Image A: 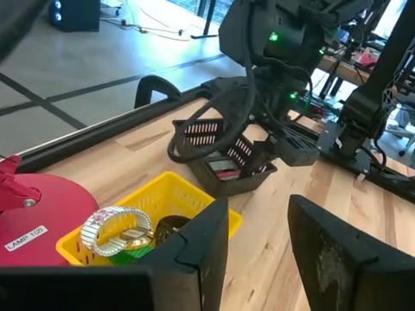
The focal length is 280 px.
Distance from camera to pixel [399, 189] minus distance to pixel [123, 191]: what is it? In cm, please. 16.3 cm
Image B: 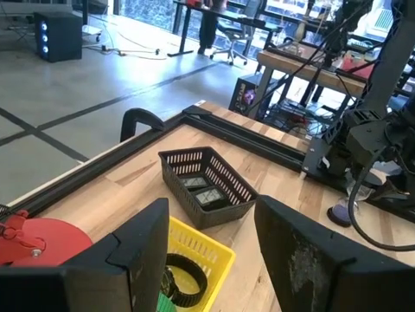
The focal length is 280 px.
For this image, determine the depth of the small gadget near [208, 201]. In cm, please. 46.3 cm
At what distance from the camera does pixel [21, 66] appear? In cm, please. 289.3 cm
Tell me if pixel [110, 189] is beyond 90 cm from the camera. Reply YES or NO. NO
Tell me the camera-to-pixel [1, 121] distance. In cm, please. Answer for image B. 198.2 cm
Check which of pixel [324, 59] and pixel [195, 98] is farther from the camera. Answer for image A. pixel [324, 59]
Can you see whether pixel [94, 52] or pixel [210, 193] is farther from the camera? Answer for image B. pixel [94, 52]
